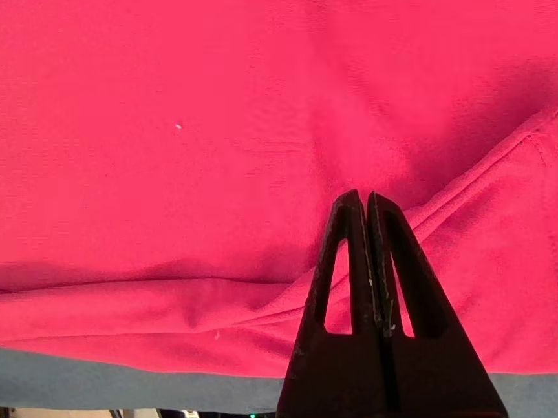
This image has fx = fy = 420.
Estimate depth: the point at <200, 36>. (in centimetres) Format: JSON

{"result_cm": 17.8}

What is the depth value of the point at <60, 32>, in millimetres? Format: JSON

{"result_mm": 202}

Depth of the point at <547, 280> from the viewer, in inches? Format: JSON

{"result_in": 6.8}

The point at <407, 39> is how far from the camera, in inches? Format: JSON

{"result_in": 6.2}

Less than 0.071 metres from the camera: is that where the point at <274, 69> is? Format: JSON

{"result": false}

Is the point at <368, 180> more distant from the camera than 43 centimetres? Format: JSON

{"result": false}

